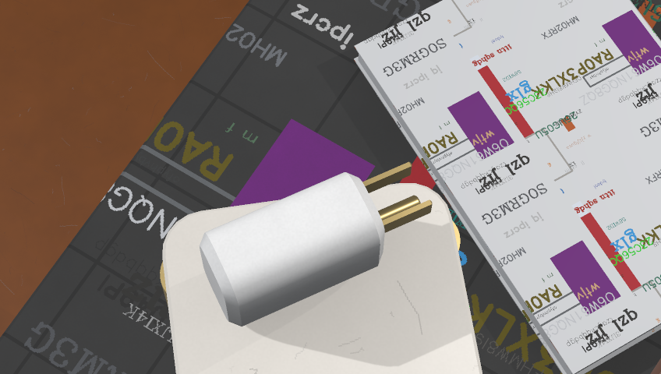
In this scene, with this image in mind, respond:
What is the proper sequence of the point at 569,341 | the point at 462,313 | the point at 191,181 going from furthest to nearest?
the point at 191,181
the point at 569,341
the point at 462,313

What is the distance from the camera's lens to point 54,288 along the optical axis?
0.76 metres

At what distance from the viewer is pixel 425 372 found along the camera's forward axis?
43.8 centimetres

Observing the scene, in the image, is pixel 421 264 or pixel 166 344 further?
pixel 166 344

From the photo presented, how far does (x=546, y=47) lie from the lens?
799 mm

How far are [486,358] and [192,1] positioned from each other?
1074 millimetres

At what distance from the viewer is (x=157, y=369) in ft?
2.45

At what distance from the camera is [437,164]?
2.535 ft

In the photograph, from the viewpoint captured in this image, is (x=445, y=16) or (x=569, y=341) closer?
(x=569, y=341)

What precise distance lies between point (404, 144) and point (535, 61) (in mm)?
79

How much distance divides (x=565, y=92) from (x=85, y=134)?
982mm

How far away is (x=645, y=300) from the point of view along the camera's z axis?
74.5cm

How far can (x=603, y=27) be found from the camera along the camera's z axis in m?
0.80

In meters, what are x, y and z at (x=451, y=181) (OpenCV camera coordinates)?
(0.060, -0.003, 0.769)

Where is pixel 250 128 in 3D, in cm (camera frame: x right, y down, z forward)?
(-4.1, -3.0, 79.7)

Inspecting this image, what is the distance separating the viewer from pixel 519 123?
78.2cm

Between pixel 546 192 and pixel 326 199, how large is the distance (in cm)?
35.8

